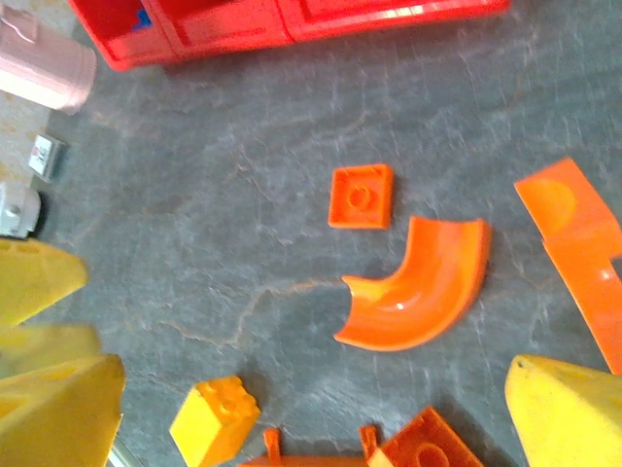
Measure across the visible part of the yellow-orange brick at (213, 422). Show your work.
Actual span ≈ 4.5 cm
Endpoints: (182, 404), (245, 441)
Span in pixels = √((245 - 182)² + (441 - 404)²) = 73 px
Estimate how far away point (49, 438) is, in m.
0.068
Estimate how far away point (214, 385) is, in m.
0.225
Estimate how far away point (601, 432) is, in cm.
6.5
